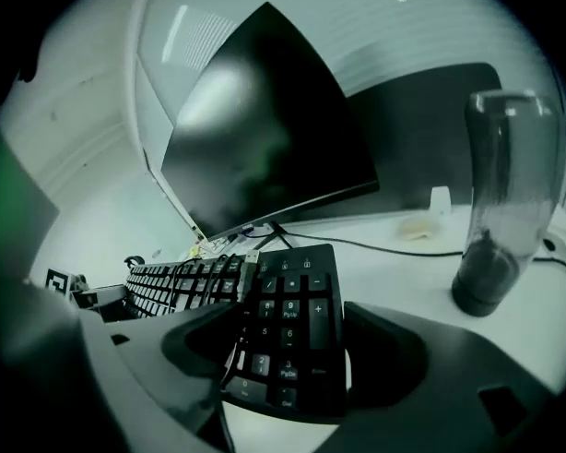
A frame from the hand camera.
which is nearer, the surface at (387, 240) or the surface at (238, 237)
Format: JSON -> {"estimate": "surface at (387, 240)"}
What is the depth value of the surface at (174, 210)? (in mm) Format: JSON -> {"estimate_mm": 2207}
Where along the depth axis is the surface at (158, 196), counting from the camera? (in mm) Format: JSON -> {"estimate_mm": 2035}
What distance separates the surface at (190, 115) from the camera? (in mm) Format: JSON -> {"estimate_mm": 237}
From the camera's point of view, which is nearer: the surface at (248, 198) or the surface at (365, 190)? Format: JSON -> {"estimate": "surface at (365, 190)"}
